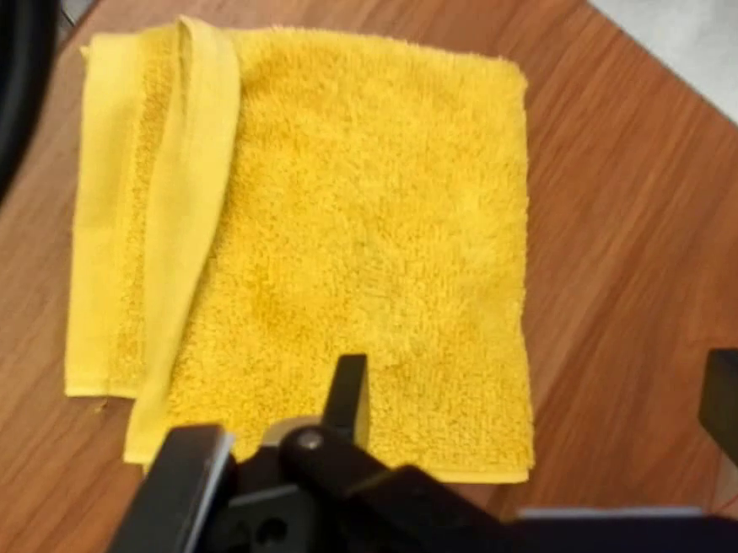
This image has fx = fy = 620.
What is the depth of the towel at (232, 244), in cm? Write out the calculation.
Real size ≈ 17.7 cm
Edges: (72, 236), (526, 261)
Size in the image = √((526 - 72)² + (261 - 236)²) = 455 px
Depth = focal length · real size / size in the image = 620 · 17.7 / 455 = 24.1 cm
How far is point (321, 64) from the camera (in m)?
0.243
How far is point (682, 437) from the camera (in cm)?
29.0
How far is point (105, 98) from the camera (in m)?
0.225
